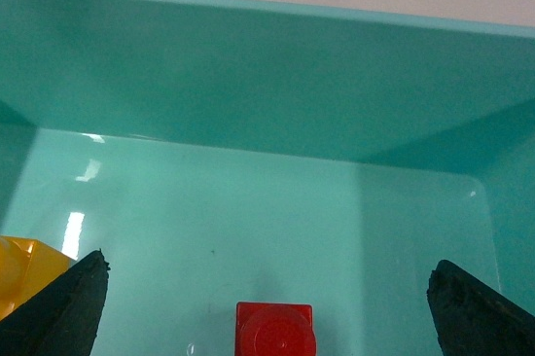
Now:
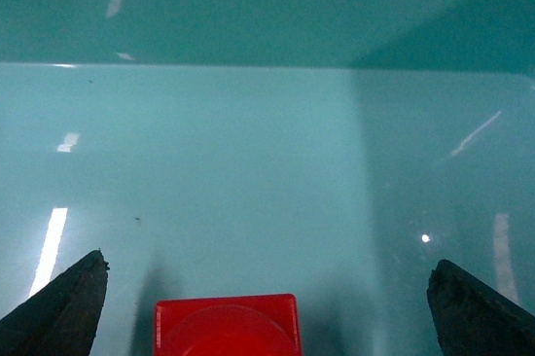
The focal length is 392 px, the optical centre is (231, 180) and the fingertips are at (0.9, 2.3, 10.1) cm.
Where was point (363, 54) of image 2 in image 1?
[366, 155]
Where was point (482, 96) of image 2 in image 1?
[443, 188]
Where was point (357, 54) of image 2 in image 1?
[362, 154]
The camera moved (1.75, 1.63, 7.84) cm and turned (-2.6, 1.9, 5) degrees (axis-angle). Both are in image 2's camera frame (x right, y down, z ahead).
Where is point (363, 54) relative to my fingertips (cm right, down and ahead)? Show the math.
Match in image 1: (366, 155)
Lens distortion: small
Without the rotation = (366, 155) rotated by (2.6, -1.9, -5) degrees = (349, 126)
Parallax in y = 126 − 54 = 72 px
Pixels from centre = 126 − 180 = -54 px
Depth = (focal length × move down − pixels from centre × move ahead) ÷ parallax = (392 × 1.63 − (-54) × 7.84) ÷ 72 = (638.96 − (-423.36)) ÷ 72 = 1062.32 ÷ 72 = 14.8 cm
Right of the camera = (x − centre x) × depth ÷ focal length = (363 − 231) × 14.8 ÷ 392 = 5.0 cm
Down from the camera = (y − centre y) × depth ÷ focal length = (54 − 180) × 14.8 ÷ 392 = -4.8 cm
Offset = (right, down, depth) − fingertips = (5.0, -4.8, 14.8) − (0.9, 2.3, 10.1) = (4.1, -7.1, 4.7) cm
Would closing now pinch that exact spot? no
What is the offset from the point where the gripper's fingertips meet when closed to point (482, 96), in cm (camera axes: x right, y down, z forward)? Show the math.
Match in image 1: (443, 188)
Lens distortion: small
Without the rotation = (443, 188) rotated by (2.6, -1.9, -5) degrees = (426, 153)
Parallax in y = 153 − 96 = 57 px
Pixels from centre = 153 − 180 = -27 px
Depth = (focal length × move down − pixels from centre × move ahead) ÷ parallax = (392 × 1.63 − (-27) × 7.84) ÷ 57 = (638.96 − (-211.68)) ÷ 57 = 850.64 ÷ 57 = 14.9 cm
Right of the camera ≈ 9.7 cm
Down from the camera ≈ -3.2 cm
Offset = (right, down, depth) − fingertips = (9.7, -3.2, 14.9) − (0.9, 2.3, 10.1) = (8.8, -5.5, 4.8) cm
Would closing now pinch that exact spot? no
